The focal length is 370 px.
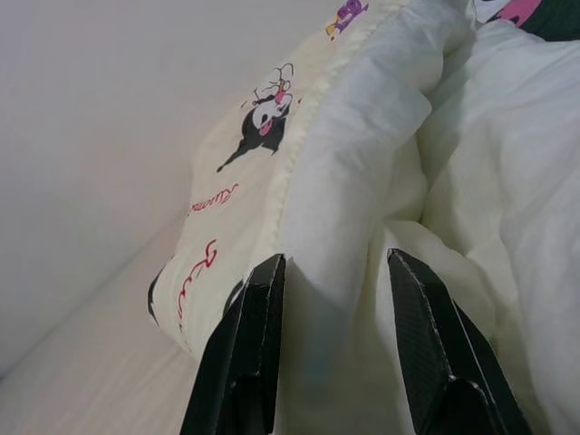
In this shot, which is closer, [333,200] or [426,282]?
[426,282]

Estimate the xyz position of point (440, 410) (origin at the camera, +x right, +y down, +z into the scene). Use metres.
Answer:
(0.029, 0.038, 0.073)

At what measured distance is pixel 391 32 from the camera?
0.637ft

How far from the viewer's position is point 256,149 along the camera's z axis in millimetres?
624

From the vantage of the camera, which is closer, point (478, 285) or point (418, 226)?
point (478, 285)

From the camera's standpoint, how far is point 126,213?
88.8 centimetres

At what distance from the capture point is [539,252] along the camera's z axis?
0.108 meters

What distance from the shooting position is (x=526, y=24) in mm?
236

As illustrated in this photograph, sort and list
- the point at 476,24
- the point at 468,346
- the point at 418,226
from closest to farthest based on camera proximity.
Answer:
the point at 468,346
the point at 418,226
the point at 476,24

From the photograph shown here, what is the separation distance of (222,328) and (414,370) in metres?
0.045

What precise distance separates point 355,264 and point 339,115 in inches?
2.79

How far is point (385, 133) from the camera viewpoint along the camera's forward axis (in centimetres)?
15.9

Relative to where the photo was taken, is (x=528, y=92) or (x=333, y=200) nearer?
(x=333, y=200)

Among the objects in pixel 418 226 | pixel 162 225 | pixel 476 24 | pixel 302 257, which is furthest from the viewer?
pixel 162 225

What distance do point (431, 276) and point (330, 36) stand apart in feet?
2.022

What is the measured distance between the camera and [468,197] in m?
0.177

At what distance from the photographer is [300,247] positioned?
4.64 inches

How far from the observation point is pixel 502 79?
0.626 ft

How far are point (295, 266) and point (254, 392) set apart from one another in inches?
1.85

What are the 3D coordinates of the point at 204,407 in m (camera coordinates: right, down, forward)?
(-0.016, 0.033, 0.065)

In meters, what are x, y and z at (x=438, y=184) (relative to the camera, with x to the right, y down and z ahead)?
(0.075, -0.018, 0.193)

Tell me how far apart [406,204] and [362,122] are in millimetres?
45

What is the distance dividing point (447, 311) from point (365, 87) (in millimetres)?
117
